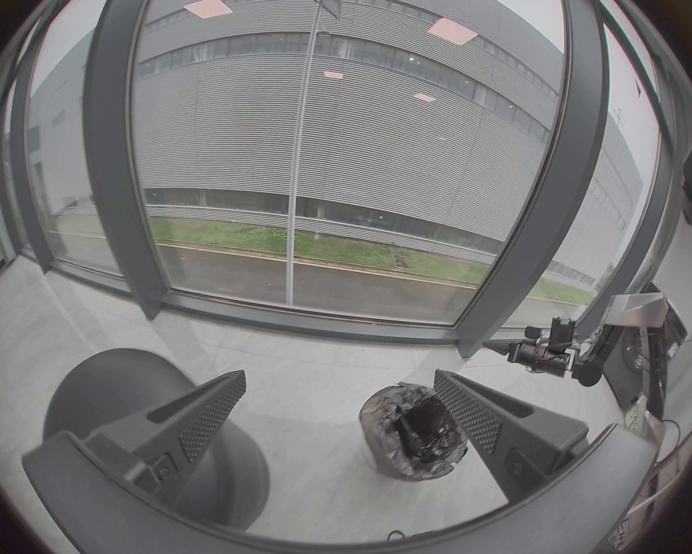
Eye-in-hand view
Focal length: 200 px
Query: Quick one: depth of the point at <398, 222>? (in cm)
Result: I'd estimate 62.0 cm.
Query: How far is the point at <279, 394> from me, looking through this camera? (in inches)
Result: Close to 23.0 in.
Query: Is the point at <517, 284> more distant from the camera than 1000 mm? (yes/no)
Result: No.
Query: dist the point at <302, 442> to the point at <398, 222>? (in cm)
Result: ~74.7 cm
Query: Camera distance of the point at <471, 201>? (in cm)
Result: Somewhere near 57.3 cm.
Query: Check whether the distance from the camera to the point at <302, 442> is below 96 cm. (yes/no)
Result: Yes.
